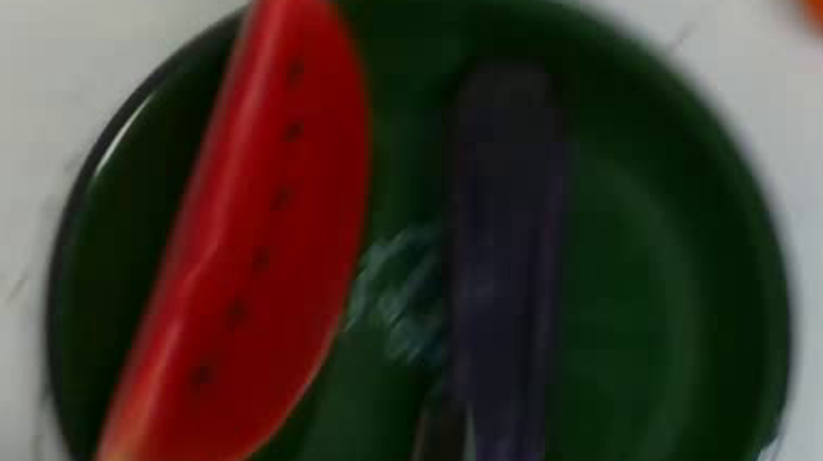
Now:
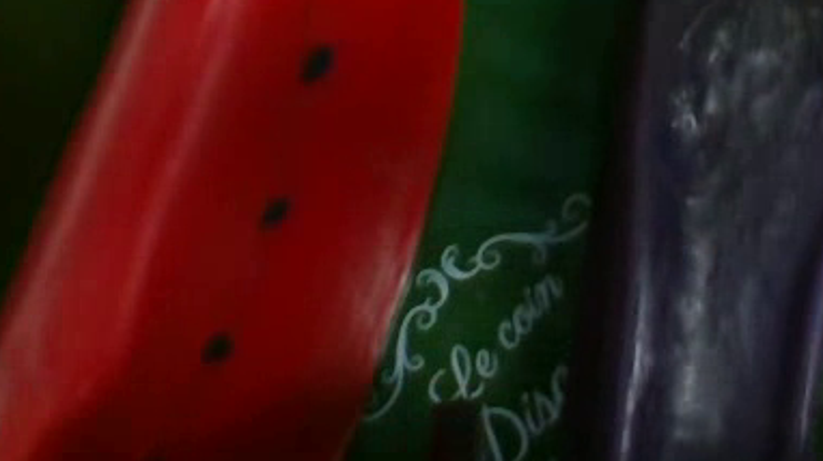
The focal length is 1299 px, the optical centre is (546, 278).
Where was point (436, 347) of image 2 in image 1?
[370, 296]
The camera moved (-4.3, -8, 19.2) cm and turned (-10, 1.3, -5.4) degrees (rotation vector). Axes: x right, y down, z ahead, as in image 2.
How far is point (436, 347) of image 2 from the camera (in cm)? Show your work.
In image 1: (370, 296)
Lens distortion: small
With the camera's turn undone = (370, 296) rotated by (10, -1.3, 5.4) degrees = (347, 49)
Parallax in y = 49 - 347 = -298 px
Pixels from centre = 49 - 278 = -229 px
Depth = (focal length × move down - pixels from centre × move ahead) / parallax = (1299 × (-8) - (-229) × 19.2) / (-298) = (-10392 - (-4396.8)) / (-298) = -5995.2 / (-298) = 20.1 cm
